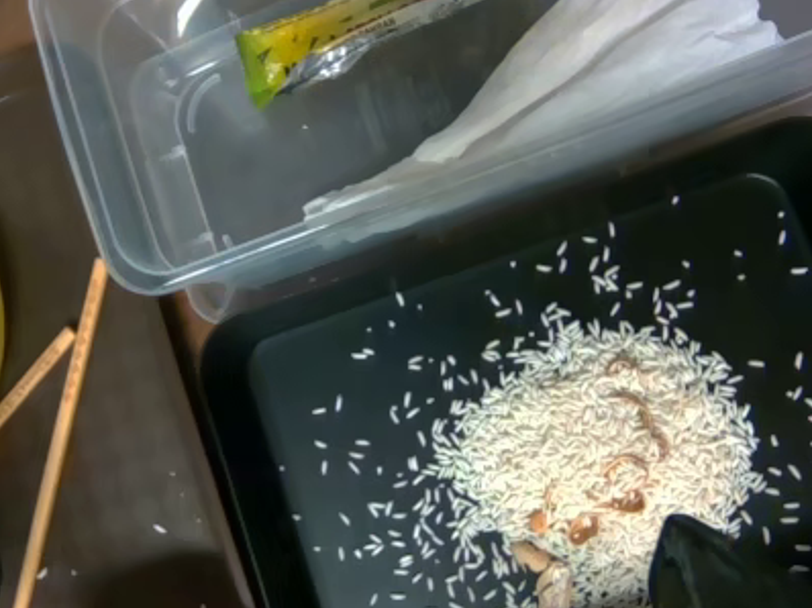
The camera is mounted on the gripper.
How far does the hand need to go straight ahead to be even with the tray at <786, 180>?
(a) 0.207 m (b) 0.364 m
a

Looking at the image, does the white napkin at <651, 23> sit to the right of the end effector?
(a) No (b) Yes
b

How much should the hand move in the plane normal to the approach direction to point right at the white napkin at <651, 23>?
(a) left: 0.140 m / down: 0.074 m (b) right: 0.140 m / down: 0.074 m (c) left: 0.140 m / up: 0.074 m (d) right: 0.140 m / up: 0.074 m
d

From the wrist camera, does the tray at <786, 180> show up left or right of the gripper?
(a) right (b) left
a

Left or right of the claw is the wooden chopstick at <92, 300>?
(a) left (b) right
a

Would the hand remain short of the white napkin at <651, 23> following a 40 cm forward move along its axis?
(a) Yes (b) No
b

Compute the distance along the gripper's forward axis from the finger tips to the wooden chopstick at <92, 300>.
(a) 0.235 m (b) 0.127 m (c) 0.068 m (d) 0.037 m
a

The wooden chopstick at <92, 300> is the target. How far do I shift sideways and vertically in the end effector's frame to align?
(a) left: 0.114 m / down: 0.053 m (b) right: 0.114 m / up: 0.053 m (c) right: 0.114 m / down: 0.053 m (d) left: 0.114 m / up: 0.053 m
a

